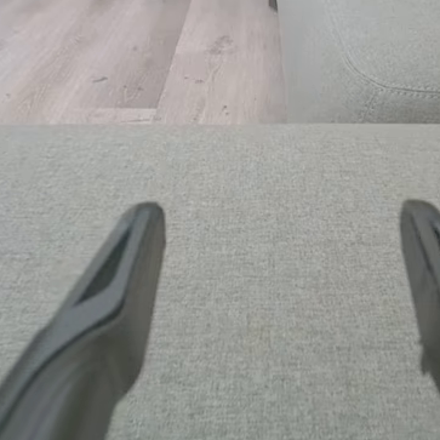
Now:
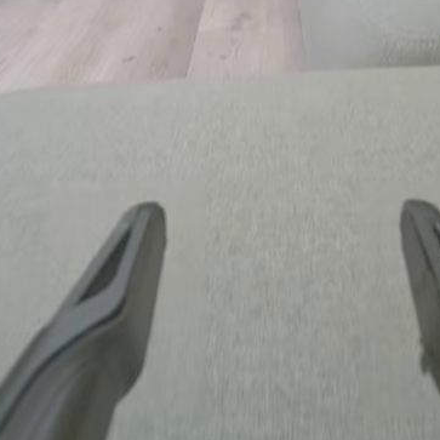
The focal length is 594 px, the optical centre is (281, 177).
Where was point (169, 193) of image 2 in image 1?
hidden
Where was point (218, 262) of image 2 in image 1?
[148, 397]
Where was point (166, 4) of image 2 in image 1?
[144, 23]
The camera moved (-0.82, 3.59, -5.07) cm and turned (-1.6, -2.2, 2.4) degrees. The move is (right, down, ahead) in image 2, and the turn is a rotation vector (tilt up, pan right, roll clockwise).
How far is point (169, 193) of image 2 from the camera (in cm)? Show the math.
Same point in image 1: hidden, so can't triangulate
Estimated depth ~ 31.0 cm
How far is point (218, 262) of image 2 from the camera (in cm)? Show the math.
Same point in image 1: (148, 397)
Lens distortion: small
Without the rotation = (148, 397) rotated by (1.6, 2.2, -2.4) degrees = (182, 382)
Parallax in y = 382 - 262 = 120 px
Pixels from centre = 382 - 177 = 205 px
Depth = (focal length * move down - pixels from centre * move ahead) / parallax = (594 * 3.59 - 205 * (-5.07)) / 120 = (2132.46 - (-1039.35)) / 120 = 3171.81 / 120 = 26.4 cm
